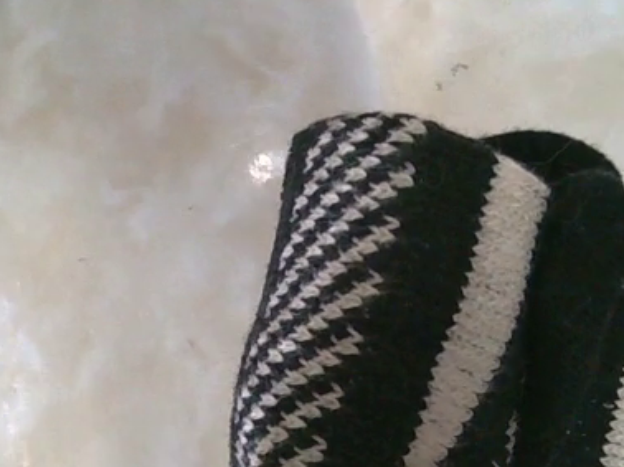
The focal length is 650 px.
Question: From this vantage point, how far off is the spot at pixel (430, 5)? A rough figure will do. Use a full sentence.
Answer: The z-distance from the camera to the spot at pixel (430, 5) is 0.14 m.

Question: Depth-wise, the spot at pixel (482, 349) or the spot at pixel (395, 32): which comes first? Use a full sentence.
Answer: Of the two, the spot at pixel (482, 349) and the spot at pixel (395, 32), the one nearest the camera is the spot at pixel (482, 349).

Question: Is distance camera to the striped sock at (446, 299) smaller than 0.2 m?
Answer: Yep.

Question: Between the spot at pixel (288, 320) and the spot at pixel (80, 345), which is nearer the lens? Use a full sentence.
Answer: Measured from the camera, the closer of the spot at pixel (80, 345) and the spot at pixel (288, 320) is the spot at pixel (288, 320).

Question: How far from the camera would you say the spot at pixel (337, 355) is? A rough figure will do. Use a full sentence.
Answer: The scene depth at the spot at pixel (337, 355) is 0.08 m.

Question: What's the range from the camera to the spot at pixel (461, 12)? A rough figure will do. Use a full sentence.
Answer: The image puts the spot at pixel (461, 12) at a depth of 0.14 m.

